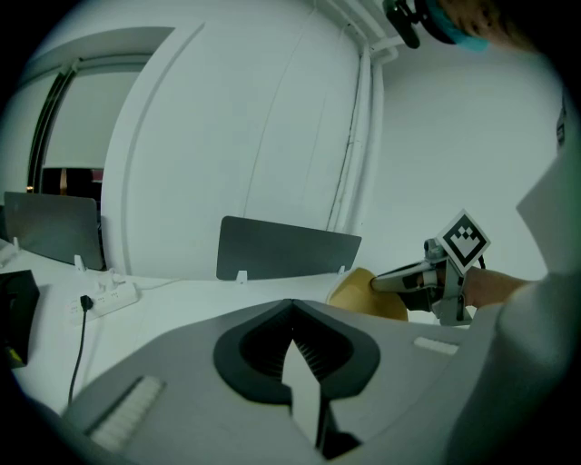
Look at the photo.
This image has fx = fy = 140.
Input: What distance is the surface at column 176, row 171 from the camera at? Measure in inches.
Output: ~14.8 inches
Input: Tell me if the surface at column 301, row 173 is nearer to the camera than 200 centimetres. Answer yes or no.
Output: yes
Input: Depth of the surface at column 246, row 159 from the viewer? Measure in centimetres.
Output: ~49.3 centimetres
